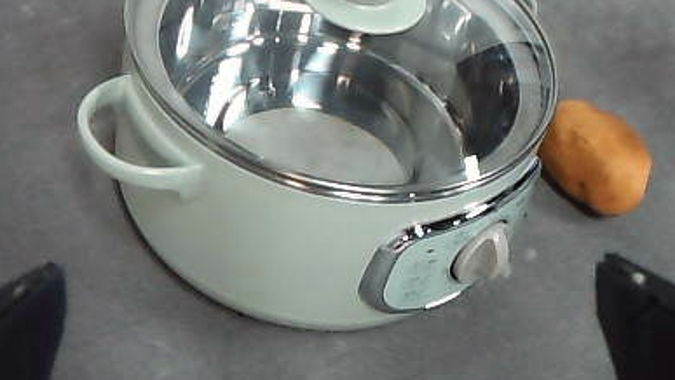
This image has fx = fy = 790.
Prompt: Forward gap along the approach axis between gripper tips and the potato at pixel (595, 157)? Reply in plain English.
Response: Measured along the approach axis, the fingertips are short of the potato at pixel (595, 157) by 38.7cm.

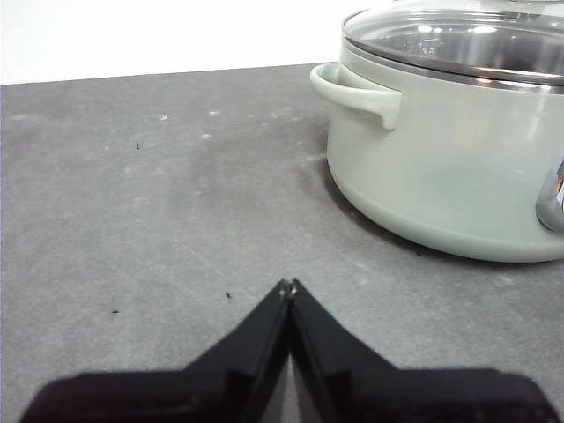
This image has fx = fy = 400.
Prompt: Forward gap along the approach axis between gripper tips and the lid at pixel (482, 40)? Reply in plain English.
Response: Measured along the approach axis, the fingertips are short of the lid at pixel (482, 40) by 30.1cm.

